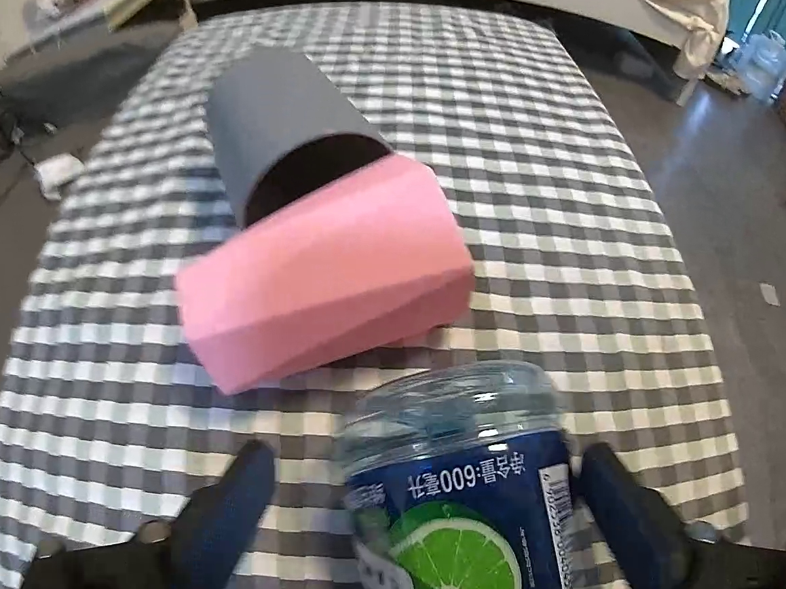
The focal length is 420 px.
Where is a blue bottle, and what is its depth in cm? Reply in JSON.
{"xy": [455, 460], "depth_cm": 9.2}
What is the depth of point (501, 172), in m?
0.228
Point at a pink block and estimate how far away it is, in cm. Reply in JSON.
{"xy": [365, 264], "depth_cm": 12.7}
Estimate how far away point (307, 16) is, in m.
0.312
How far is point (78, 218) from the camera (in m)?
0.186
